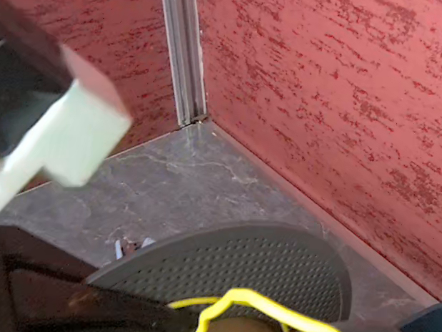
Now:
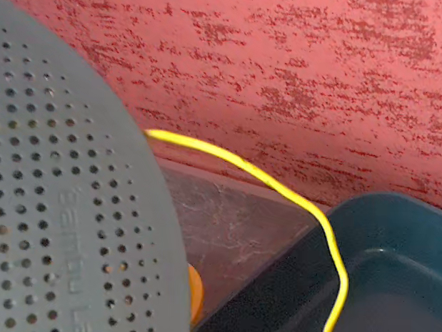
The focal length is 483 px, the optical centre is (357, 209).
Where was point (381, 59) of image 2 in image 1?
out of view
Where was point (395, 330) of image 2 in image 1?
out of view
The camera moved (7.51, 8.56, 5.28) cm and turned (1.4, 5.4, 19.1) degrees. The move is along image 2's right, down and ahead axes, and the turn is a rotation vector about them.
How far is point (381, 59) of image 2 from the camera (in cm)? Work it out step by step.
In image 1: out of view, so can't triangulate
Depth by eye ≈ 41.9 cm
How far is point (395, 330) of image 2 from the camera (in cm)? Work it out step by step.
In image 1: out of view, so can't triangulate
Depth by eye ≈ 40.8 cm
